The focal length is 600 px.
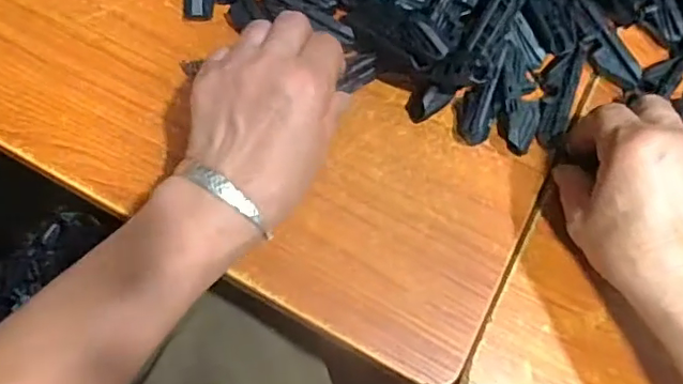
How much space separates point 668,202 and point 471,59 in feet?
0.463

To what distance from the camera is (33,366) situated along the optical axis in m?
0.271

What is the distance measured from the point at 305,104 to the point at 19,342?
18.3 centimetres

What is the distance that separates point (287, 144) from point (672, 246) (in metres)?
0.194

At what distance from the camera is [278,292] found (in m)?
0.370

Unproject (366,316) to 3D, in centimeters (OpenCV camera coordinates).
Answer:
(1.4, 7.6, 37.3)

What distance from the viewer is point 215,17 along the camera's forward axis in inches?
16.86

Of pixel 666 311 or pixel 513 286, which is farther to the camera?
pixel 513 286

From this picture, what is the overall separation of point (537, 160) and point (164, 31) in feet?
0.899

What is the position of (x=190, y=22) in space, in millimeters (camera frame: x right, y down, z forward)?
(-110, -123, 427)

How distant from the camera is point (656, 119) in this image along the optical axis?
342mm

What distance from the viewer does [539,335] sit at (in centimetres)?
37.8

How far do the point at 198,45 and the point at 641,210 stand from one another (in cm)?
29.5

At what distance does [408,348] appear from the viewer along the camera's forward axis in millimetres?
369

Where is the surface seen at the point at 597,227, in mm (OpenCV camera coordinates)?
(133, 18, 332)

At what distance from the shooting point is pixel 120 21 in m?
0.423

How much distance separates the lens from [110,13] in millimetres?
424

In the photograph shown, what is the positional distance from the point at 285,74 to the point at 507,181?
0.175m

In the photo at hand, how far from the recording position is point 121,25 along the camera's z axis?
0.422m

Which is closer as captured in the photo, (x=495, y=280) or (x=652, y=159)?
(x=652, y=159)

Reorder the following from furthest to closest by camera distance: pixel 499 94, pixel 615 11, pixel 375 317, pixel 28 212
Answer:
pixel 28 212 → pixel 615 11 → pixel 499 94 → pixel 375 317

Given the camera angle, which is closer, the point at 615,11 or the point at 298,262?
the point at 298,262

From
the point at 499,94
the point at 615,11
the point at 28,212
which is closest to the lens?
the point at 499,94
